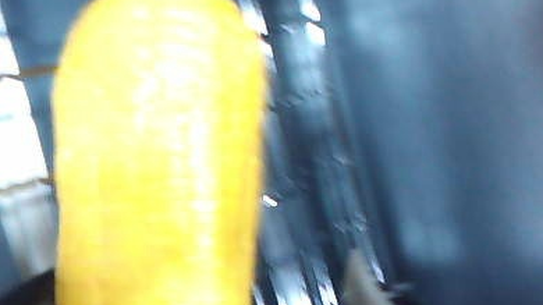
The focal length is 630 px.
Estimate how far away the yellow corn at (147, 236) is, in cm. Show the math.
Physical size: about 3.7 cm
Opposite edges: (57, 236), (256, 236)
Size in pixels = 256 - 57 = 199 px
Depth = focal length * physical size / size in pixels = 630 * 3.7 / 199 = 11.7 cm
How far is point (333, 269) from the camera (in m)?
0.286
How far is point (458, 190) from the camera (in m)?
0.275
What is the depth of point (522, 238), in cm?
26.6
